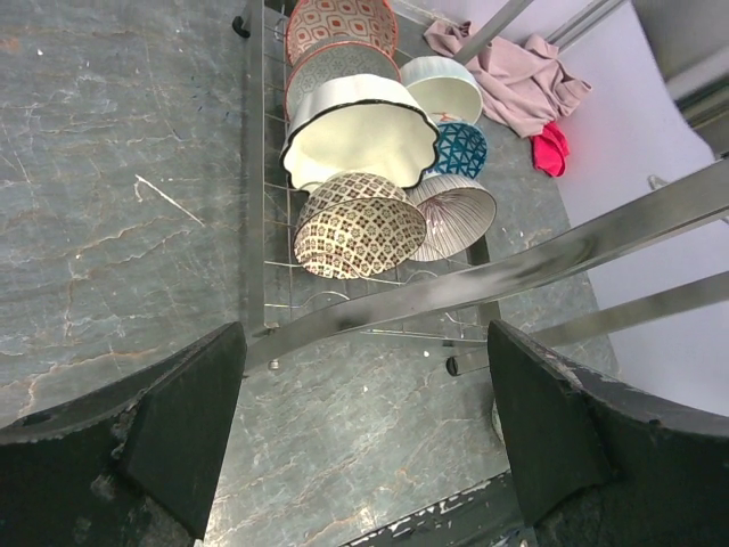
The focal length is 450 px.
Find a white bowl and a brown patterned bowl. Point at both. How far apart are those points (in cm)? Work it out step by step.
White bowl: at (360, 122), depth ≈ 38.2 cm
Brown patterned bowl: at (360, 227), depth ≈ 40.6 cm
Difference across the image ≈ 8.8 cm
Depth difference = 40.6 - 38.2 = 2.4 cm
Total distance = sqrt(difference across the image^2 + depth difference^2) = sqrt(8.8^2 + 2.4^2) = 9.1 cm
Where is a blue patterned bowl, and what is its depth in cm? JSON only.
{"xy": [461, 141], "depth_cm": 46.6}
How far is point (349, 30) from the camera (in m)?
0.428
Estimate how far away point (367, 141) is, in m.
0.400
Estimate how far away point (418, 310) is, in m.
0.254
